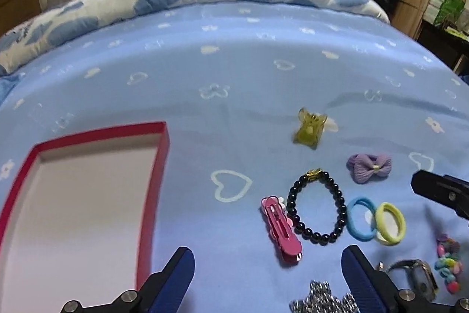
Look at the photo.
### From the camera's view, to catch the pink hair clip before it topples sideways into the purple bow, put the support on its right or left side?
right

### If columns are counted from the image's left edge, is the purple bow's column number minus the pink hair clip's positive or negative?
positive

